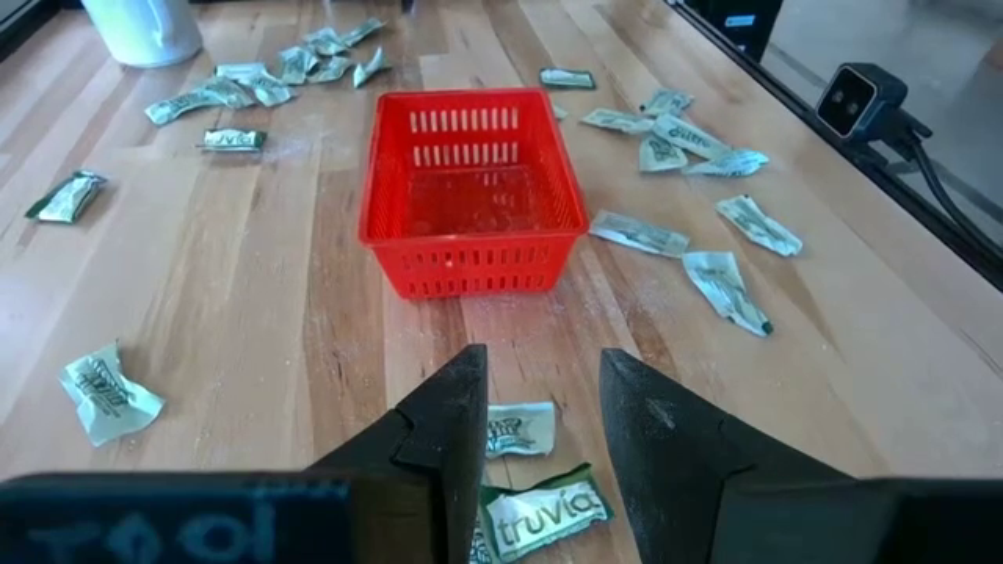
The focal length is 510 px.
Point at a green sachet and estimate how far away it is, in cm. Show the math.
Pixel: (68, 198)
Edges: (47, 220), (94, 173)
Apparent size = √((94 - 47)² + (220 - 173)²) = 66 px
True size ≈ 4.7 cm
Distance = focal length · true size / apparent size = 510 · 4.7 / 66 = 36.3 cm
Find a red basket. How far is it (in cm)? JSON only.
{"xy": [489, 248], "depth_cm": 25.4}
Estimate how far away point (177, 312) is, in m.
0.28
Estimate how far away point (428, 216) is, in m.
0.34
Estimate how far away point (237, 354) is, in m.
0.27
